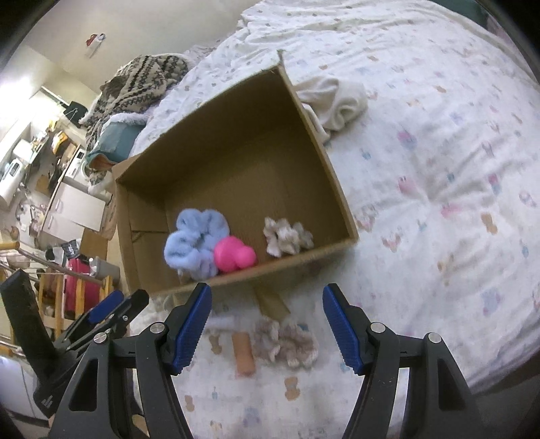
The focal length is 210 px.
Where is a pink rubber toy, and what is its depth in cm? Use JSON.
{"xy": [235, 253], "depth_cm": 24.4}
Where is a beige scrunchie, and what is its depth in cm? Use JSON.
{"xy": [287, 236], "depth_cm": 21.4}
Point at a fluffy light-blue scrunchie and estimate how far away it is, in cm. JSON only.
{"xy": [194, 238], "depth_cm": 25.0}
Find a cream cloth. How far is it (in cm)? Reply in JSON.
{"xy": [338, 101], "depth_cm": 22.4}
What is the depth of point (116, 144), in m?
0.475
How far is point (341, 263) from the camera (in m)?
0.206
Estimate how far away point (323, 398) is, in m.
0.150
